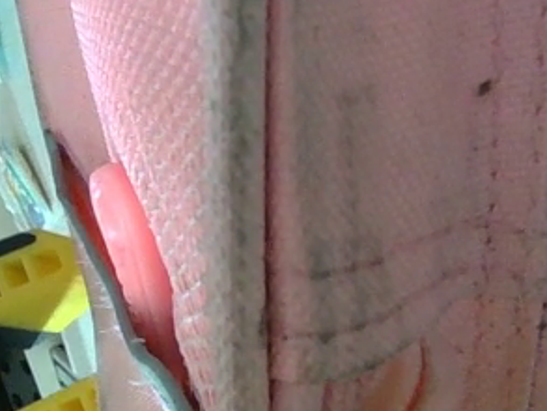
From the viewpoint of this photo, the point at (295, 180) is 6.2 cm away.
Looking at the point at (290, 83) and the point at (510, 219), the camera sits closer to the point at (290, 83).
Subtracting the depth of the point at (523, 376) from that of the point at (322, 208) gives -2.6 cm.
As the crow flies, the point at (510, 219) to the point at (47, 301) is 22.9 cm.
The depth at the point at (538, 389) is 9.1 cm.
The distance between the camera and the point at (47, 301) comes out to 28.0 cm.
